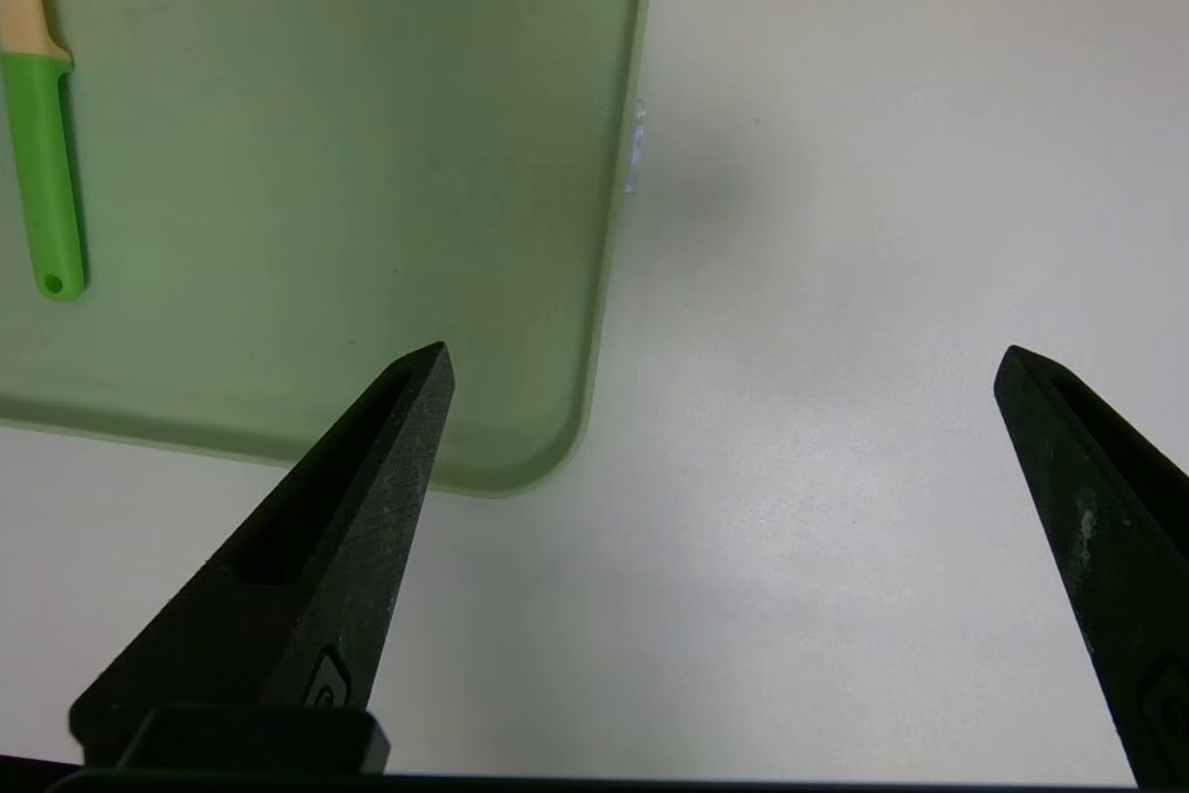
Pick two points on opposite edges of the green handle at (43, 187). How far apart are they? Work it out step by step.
Physical span ~ 7.6 cm
Edge pixels: (35, 56), (50, 297)
Span in the image = sqrt((50 - 35)**2 + (297 - 56)**2) = 241 px
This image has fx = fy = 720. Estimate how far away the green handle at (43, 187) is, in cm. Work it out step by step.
Depth = focal length * physical span / span in the image = 720 * 7.6 / 241 = 22.7 cm
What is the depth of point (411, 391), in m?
0.101
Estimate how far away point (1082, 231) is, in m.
0.248
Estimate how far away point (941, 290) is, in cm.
25.1
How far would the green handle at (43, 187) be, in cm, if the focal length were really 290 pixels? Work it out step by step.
Depth = focal length * physical span / span in the image = 290 * 7.6 / 241 = 9.1 cm
